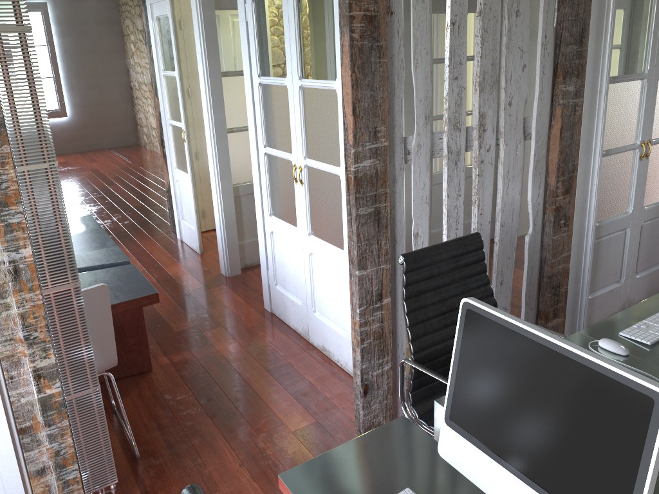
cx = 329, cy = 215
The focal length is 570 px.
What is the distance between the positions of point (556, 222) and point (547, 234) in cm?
8

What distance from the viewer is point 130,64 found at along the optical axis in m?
10.7

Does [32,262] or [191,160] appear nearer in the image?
[32,262]

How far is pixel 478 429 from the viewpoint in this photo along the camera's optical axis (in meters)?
1.31

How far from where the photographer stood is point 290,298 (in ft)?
12.1

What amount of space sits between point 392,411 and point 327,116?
149 centimetres

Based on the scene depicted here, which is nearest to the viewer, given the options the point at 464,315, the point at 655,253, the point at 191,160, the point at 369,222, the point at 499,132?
the point at 464,315

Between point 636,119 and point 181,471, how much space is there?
3118 millimetres

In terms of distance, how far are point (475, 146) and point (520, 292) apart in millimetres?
1821

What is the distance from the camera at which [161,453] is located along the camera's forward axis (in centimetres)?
266

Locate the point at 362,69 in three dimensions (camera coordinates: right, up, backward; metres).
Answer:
(0.13, 0.56, -2.19)

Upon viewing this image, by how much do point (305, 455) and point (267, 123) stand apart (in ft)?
6.26

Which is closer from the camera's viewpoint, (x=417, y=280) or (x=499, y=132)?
(x=417, y=280)

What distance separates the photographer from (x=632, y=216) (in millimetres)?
3560

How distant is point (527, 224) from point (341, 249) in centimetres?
285

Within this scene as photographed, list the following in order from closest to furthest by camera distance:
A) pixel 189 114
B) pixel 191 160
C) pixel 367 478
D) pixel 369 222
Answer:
pixel 367 478, pixel 369 222, pixel 191 160, pixel 189 114

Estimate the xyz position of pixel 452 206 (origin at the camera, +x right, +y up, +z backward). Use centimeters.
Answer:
(58, 4, -268)

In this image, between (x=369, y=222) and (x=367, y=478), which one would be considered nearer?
(x=367, y=478)

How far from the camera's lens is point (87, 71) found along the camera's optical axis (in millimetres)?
10585

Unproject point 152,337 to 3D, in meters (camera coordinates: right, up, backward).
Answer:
(-1.16, -0.80, -3.74)

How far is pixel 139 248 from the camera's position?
541 cm

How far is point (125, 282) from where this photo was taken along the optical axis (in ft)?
9.69

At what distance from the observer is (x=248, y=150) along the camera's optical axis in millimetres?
4608
